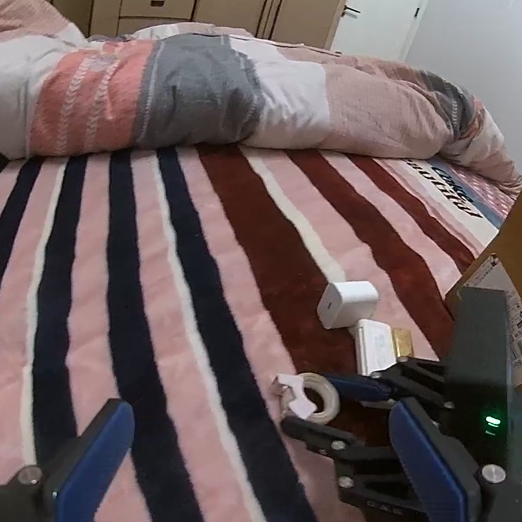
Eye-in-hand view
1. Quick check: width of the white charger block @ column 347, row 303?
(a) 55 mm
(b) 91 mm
a
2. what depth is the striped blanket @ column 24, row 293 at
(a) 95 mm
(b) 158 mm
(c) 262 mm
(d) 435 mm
c
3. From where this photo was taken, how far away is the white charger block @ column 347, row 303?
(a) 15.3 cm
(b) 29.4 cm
b
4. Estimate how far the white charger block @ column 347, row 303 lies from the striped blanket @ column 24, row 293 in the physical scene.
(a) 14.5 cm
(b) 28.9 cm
b
